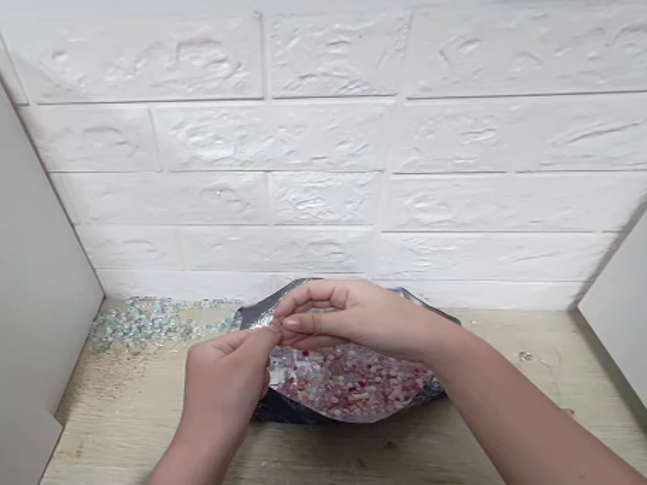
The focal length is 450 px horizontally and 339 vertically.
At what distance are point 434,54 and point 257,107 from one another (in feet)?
0.437

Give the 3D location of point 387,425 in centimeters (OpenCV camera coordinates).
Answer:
(5.2, 19.8, 35.9)

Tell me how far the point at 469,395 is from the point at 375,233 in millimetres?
232

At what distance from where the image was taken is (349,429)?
1.154 feet

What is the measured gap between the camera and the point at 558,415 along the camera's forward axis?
26.5 cm

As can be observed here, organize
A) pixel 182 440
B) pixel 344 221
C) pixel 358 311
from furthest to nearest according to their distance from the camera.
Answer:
pixel 344 221, pixel 358 311, pixel 182 440

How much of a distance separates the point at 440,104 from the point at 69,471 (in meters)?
0.468

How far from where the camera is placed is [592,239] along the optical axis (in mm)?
477

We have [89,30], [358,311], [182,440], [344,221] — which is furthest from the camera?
[344,221]

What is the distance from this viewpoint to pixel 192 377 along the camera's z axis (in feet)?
0.865

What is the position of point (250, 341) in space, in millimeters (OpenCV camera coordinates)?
(-47, 85, 279)

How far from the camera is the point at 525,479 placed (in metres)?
0.250

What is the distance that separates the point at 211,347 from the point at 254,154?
227 mm

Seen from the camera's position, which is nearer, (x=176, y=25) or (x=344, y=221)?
(x=176, y=25)

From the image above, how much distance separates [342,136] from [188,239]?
7.90 inches

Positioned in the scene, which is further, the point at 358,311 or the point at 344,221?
the point at 344,221

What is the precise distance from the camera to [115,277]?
0.499 metres

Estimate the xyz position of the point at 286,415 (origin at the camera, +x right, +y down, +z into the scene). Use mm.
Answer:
(-28, 177, 330)

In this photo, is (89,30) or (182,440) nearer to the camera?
(182,440)

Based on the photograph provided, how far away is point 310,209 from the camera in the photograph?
1.444 ft

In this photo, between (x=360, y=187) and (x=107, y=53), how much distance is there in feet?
0.801

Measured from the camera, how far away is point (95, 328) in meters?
0.449

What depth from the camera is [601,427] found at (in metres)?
0.385
